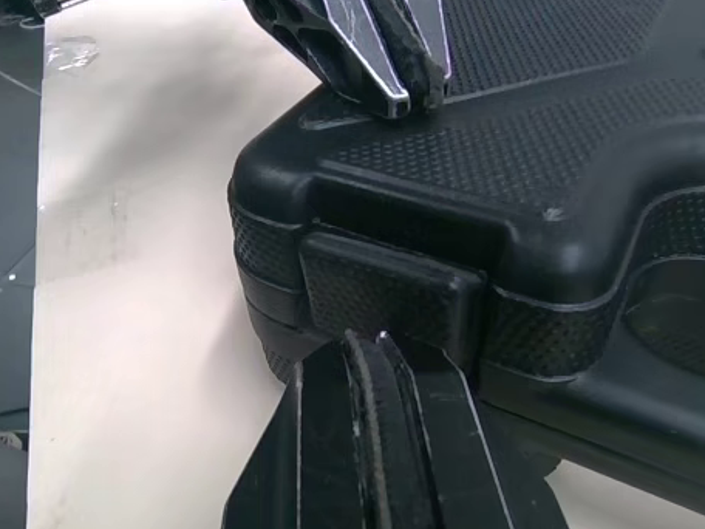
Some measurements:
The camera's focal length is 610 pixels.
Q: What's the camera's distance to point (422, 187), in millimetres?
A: approximately 88 millimetres
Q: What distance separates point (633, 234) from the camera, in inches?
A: approximately 3.3 inches
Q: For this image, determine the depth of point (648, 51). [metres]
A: approximately 0.111 metres
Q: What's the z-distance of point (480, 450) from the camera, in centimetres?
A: approximately 6.2 centimetres
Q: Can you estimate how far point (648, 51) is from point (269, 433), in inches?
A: approximately 3.7 inches
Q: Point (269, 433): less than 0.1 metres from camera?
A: yes
